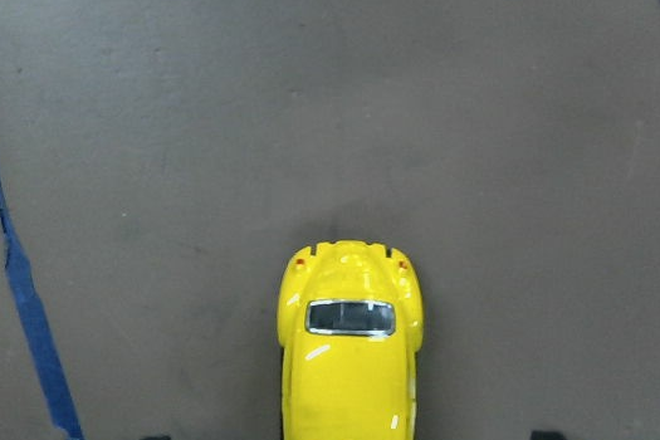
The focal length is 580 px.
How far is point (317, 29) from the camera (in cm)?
19.8
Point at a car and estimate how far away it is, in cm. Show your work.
Position in the image: (350, 299)
Endpoints: (282, 389), (415, 391)
Span in pixels = sqrt((415 - 282)^2 + (391 - 389)^2) = 133 px
Actual span: about 4.0 cm
Distance from the camera = focal length * actual span / span in pixels = 580 * 4.0 / 133 = 17.4 cm
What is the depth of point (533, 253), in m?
0.198
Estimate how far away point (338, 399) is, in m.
0.170
